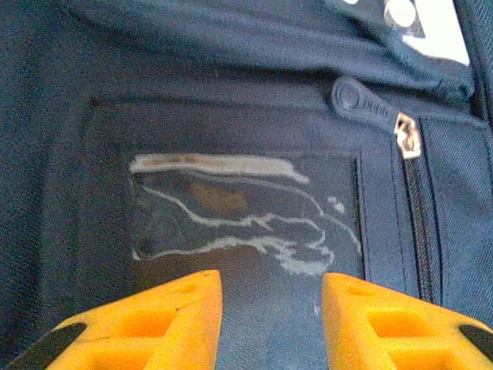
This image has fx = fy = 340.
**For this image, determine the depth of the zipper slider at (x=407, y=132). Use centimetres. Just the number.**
13.7

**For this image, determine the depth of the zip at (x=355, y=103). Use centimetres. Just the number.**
13.0

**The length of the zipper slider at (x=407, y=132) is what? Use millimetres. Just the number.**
20

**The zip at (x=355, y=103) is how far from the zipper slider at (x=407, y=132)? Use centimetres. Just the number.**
2.6

